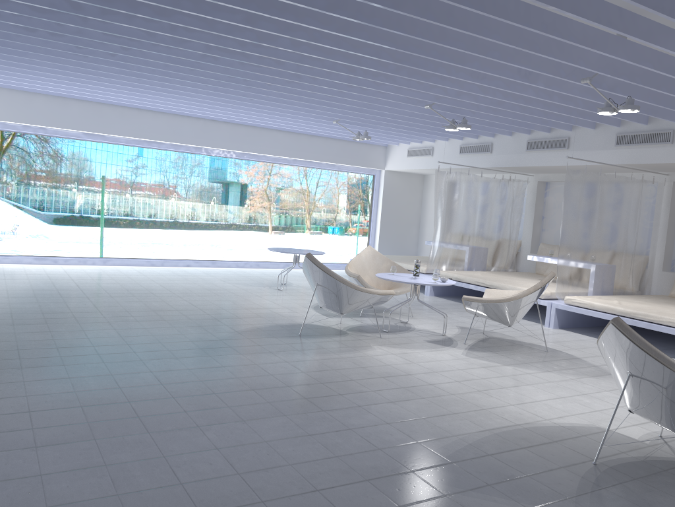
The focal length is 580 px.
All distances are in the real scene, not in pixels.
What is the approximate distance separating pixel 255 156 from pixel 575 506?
28.0ft

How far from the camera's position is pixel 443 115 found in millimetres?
7548

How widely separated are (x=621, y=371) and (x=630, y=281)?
5.03 meters

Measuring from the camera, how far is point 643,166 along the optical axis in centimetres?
725

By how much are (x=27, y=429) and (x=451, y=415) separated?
2.29 meters

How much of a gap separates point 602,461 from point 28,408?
9.83 ft

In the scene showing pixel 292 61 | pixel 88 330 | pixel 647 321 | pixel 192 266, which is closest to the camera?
pixel 88 330

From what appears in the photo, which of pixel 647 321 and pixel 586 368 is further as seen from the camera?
pixel 647 321

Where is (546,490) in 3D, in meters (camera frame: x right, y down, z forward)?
(0.94, 1.06, 2.62)

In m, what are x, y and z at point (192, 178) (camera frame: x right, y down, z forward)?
(-2.80, -1.45, 11.32)

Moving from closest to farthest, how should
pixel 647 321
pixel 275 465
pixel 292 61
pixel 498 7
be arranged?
pixel 275 465
pixel 498 7
pixel 292 61
pixel 647 321

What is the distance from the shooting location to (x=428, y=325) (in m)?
6.35

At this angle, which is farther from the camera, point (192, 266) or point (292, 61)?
point (192, 266)

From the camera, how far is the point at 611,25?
3710mm

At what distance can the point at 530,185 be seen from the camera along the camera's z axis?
9.62m

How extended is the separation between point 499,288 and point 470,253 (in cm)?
158

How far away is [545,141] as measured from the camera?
321 inches

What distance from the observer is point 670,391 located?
2773 millimetres

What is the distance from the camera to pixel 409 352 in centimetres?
502

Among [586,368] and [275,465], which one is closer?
[275,465]

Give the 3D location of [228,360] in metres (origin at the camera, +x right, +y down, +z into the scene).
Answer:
(-0.81, 0.79, 4.33)

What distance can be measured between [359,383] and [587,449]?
4.87 ft

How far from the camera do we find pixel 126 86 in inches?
283
